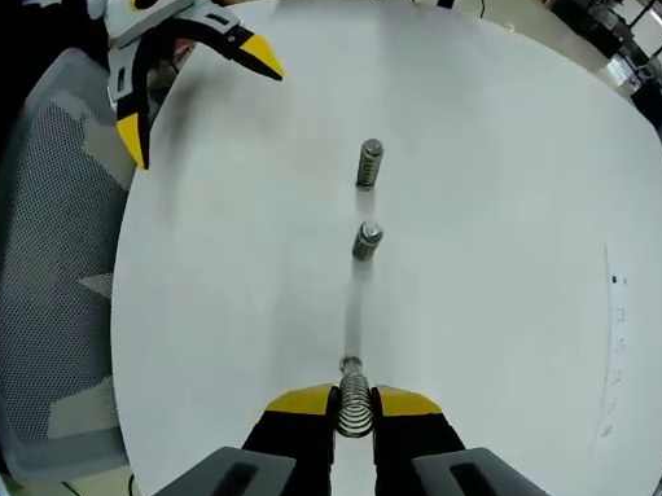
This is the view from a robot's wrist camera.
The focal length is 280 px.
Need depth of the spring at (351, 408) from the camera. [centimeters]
I'd estimate 10.2 cm.

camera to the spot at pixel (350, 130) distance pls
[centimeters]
Somewhere near 24.8 cm.

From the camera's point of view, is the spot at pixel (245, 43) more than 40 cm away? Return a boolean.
false

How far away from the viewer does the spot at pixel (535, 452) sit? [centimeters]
Roughly 16.5 cm.

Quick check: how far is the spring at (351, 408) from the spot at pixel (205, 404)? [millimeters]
159 mm

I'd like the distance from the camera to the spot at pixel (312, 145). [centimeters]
Estimated at 24.4 cm.

